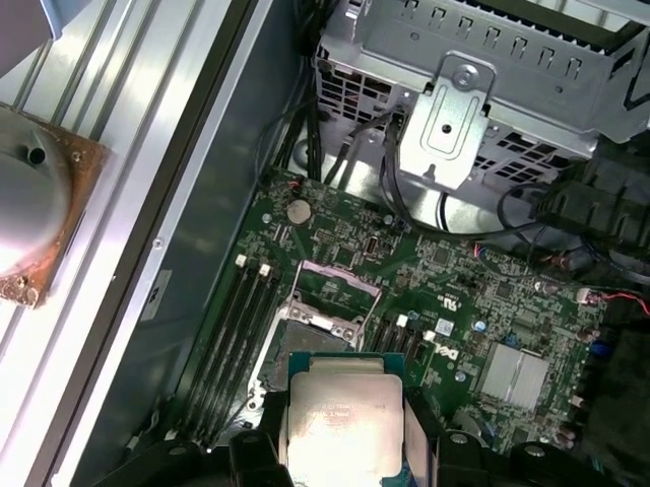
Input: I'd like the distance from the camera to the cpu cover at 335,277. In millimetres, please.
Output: 333 millimetres
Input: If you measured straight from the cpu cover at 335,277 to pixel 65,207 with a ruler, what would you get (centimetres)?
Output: 24.0 centimetres
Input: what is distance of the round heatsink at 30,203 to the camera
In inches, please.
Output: 12.4 inches
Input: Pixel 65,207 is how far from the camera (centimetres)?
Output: 34.4 centimetres
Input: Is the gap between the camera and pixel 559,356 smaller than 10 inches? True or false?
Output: False
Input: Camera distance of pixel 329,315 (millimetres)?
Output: 327 millimetres
